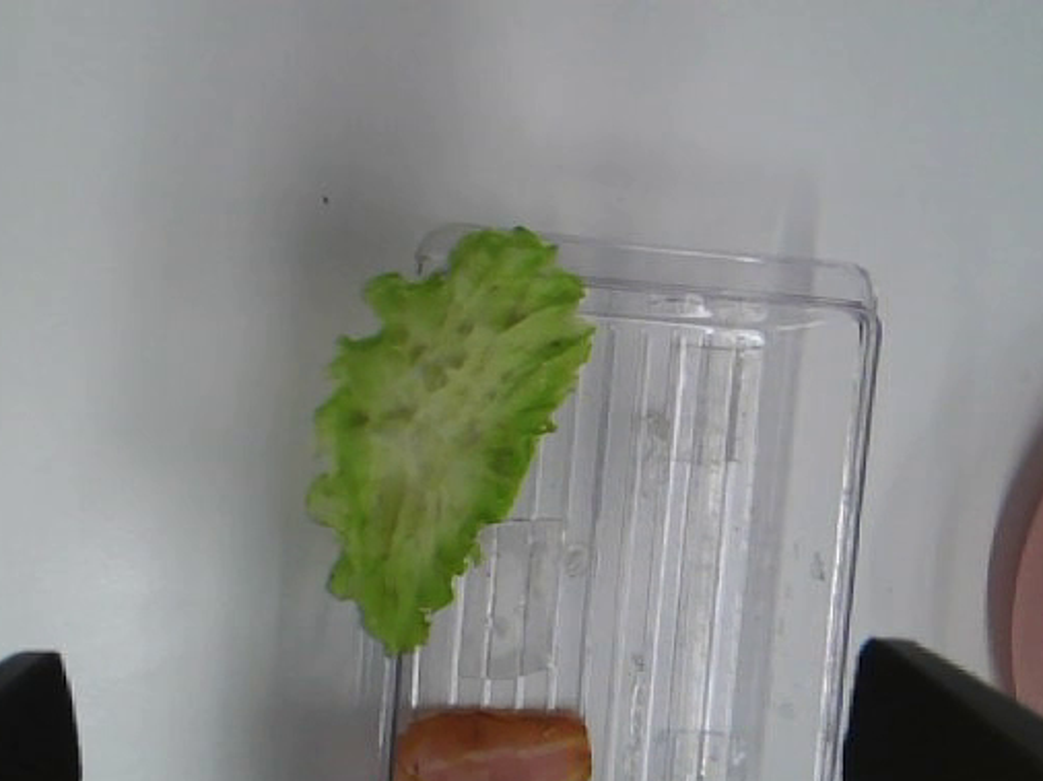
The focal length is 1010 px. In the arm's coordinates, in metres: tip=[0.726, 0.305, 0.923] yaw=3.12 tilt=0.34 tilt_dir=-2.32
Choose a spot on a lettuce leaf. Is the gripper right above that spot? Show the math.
Lettuce leaf: at (442, 421)
Going straight down, the gripper lands at: (342, 541)
Gap right in the image ≈ 0.031 m
Gap up in the image ≈ 0.023 m
Image right, in the arm's axes = (cos(yaw), sin(yaw)) = (cos(3.12), sin(3.12)) = (-1.000, 0.022)
Image up, in the arm's axes = (-sin(yaw), cos(yaw)) = (-0.022, -1.000)
Move = gap right · image right + gap up · image up = 0.031 · (-1.000, 0.022) + 0.023 · (-0.022, -1.000) = (-0.032, -0.022) m
New position = tip + move = (0.726, 0.305) + (-0.032, -0.022) = (0.694, 0.283) m
Distance to move = √((-0.032)² + (-0.022)²) = 0.039 m
Lined up (within 0.02 m)? 0.039 ≥ 0.02, so no
